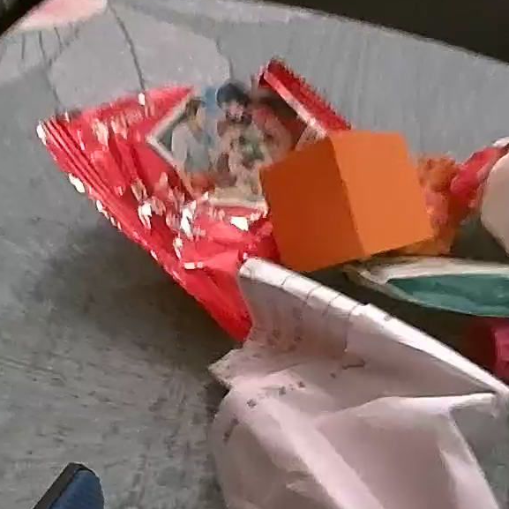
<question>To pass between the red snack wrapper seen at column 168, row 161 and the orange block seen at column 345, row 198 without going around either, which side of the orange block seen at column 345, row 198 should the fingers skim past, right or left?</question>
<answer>left</answer>
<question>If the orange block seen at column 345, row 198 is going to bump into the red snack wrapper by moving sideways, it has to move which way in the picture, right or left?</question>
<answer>left</answer>
